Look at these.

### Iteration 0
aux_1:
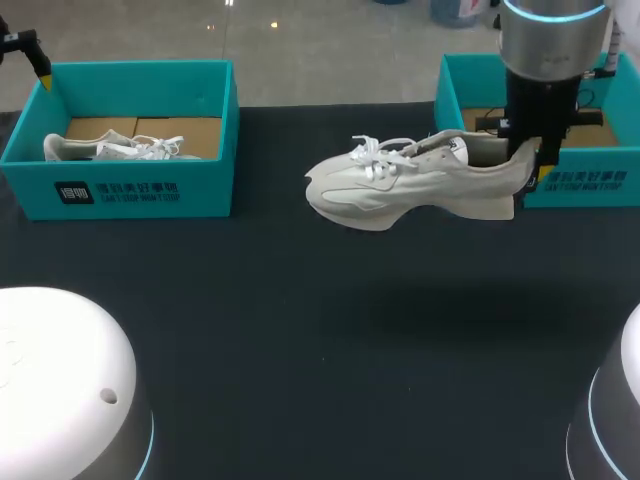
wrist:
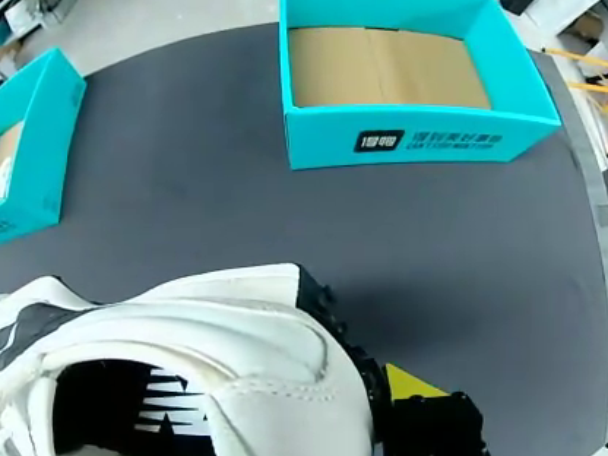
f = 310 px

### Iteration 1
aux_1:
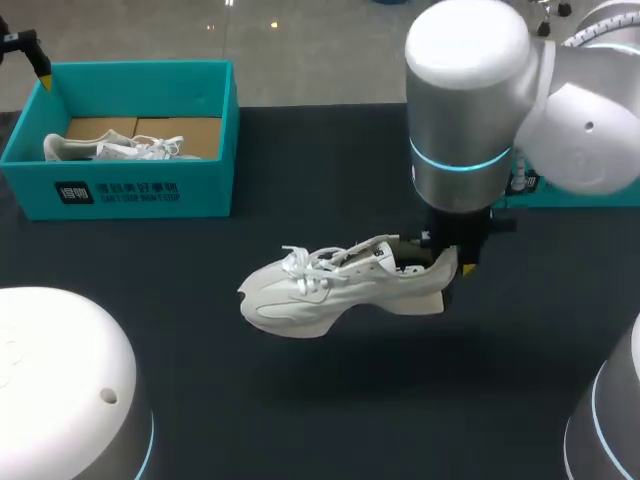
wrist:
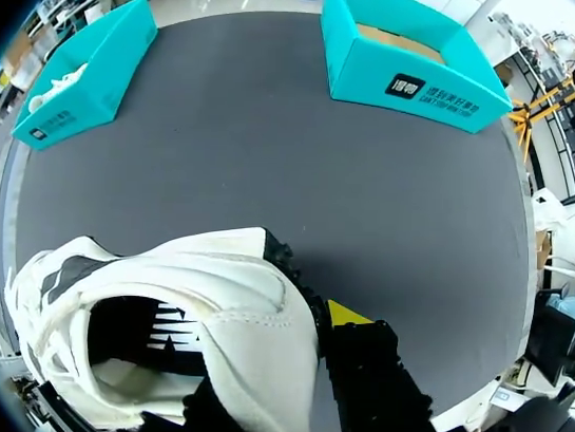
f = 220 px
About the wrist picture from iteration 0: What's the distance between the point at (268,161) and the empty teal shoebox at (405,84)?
I get 261 millimeters.
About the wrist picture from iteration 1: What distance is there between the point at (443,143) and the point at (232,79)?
Estimated: 420 millimeters.
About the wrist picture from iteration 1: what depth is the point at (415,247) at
Somewhere near 306 millimeters.
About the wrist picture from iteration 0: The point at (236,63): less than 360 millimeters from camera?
No.
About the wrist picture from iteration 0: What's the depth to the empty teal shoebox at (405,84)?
It's about 454 millimeters away.
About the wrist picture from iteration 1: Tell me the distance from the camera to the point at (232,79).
Somewhere near 334 millimeters.
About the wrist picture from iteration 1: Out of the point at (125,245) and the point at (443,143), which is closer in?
The point at (125,245) is in front.
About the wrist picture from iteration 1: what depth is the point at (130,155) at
Depth: 301 millimeters.
